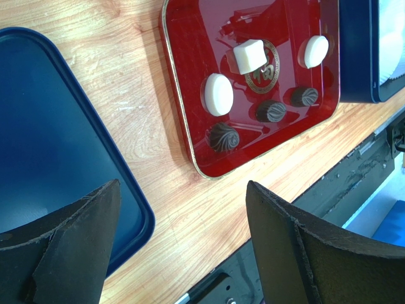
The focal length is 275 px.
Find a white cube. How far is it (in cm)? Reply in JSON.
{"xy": [249, 55], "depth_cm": 25.9}
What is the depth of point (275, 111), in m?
0.294
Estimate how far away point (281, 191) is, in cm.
35.6
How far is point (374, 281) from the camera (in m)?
0.050
